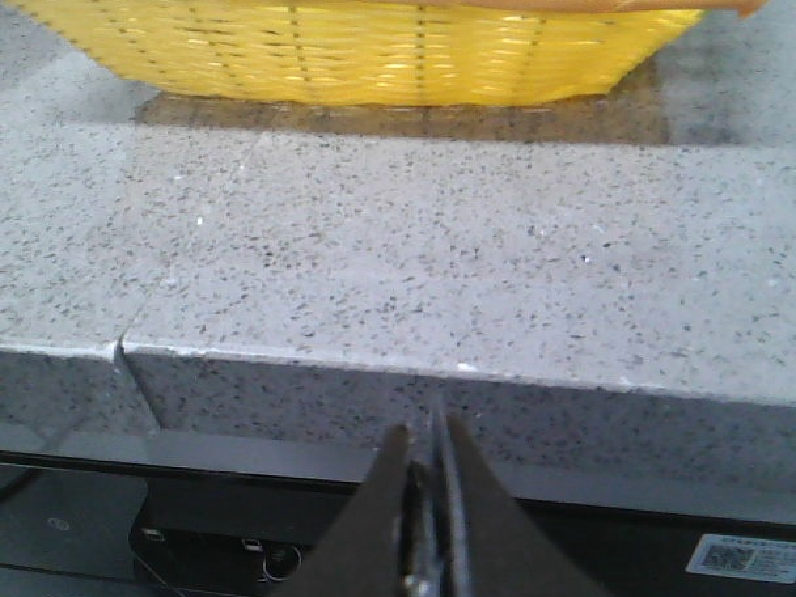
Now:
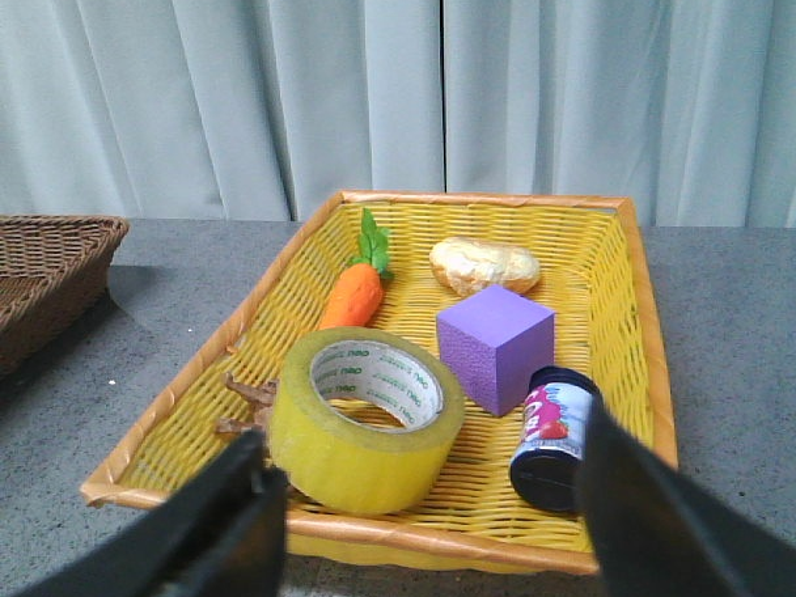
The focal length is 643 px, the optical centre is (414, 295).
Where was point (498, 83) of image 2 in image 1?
out of view
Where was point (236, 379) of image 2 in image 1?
out of view
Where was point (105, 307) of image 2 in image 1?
out of view
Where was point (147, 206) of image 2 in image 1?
out of view
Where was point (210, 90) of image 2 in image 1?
out of view
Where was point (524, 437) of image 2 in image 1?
out of view
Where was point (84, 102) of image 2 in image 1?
out of view
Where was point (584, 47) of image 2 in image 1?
out of view
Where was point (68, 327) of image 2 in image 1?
out of view
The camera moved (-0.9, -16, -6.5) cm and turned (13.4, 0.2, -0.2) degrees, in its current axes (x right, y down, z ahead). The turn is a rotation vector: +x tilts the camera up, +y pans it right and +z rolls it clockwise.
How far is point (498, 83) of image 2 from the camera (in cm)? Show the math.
Match in image 1: out of view, so can't triangulate
Depth ~ 69.0 cm
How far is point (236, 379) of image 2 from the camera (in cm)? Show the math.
Match in image 1: out of view, so can't triangulate
Depth ~ 44.9 cm
